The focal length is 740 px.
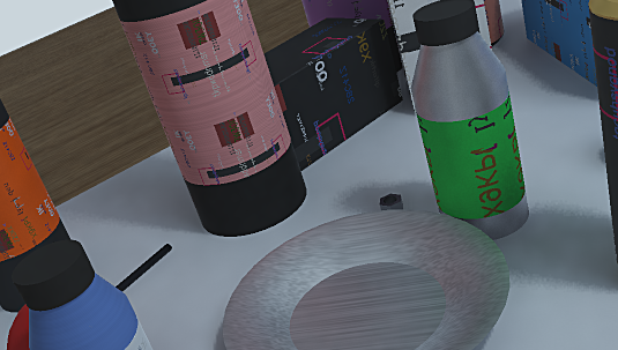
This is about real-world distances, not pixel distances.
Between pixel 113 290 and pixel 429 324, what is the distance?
0.484 feet

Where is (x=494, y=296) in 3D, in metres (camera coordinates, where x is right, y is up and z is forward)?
(0.083, -0.055, 0.341)

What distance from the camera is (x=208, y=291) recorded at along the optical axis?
433mm

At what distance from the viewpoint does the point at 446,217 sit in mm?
403

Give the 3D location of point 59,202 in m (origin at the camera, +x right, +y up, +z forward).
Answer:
(-0.789, -0.088, 2.302)

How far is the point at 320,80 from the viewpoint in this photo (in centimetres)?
52.8

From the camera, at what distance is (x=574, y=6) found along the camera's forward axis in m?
0.515

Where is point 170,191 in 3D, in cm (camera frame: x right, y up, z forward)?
(-10.7, -1.2, 56.4)

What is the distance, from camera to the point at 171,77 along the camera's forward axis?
16.84 inches

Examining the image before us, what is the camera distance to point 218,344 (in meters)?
0.388

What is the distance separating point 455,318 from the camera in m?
0.345

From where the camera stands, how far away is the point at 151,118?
2.739 m

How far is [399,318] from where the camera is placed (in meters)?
0.363
